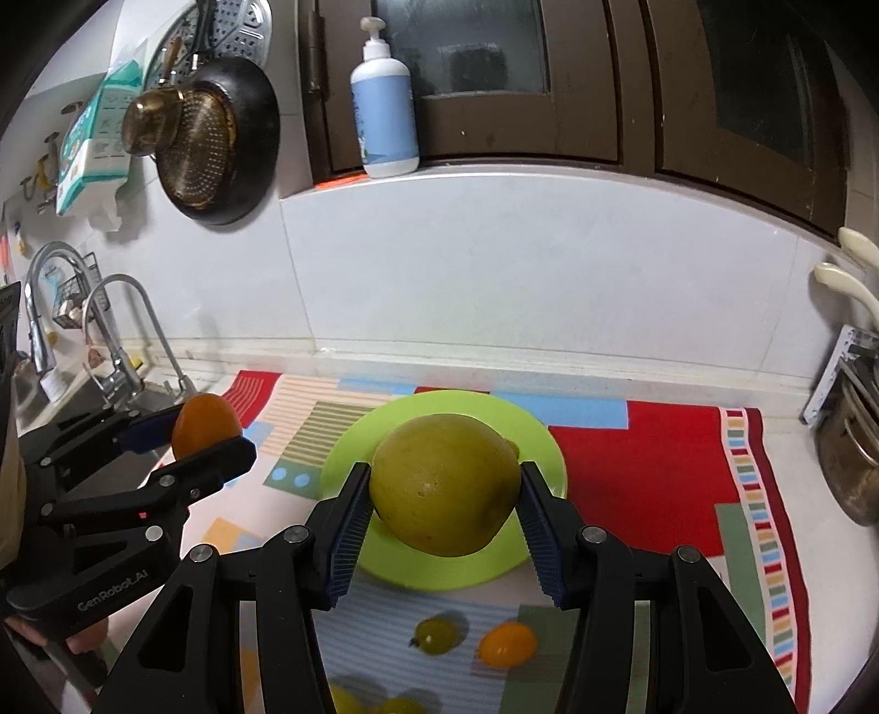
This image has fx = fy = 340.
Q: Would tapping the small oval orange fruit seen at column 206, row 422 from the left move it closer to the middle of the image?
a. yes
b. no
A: a
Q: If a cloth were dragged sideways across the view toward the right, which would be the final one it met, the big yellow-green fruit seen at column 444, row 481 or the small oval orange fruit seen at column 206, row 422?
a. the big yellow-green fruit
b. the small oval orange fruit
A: a
